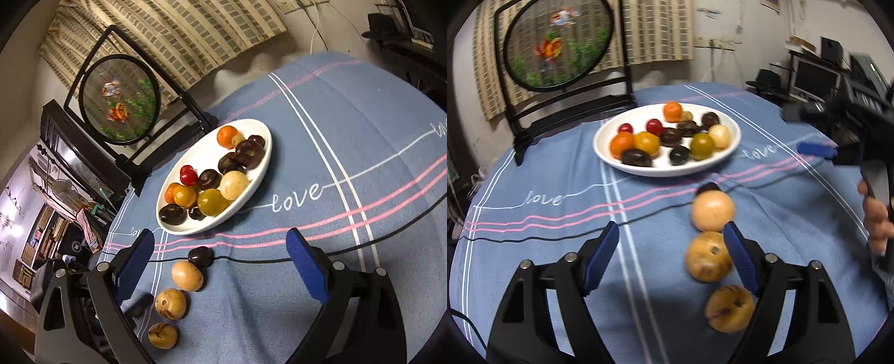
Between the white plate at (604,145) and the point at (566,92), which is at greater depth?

point at (566,92)

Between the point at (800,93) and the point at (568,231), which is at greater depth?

point at (800,93)

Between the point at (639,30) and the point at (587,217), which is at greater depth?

point at (639,30)

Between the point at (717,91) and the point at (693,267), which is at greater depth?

point at (717,91)

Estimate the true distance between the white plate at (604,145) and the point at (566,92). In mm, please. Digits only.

221

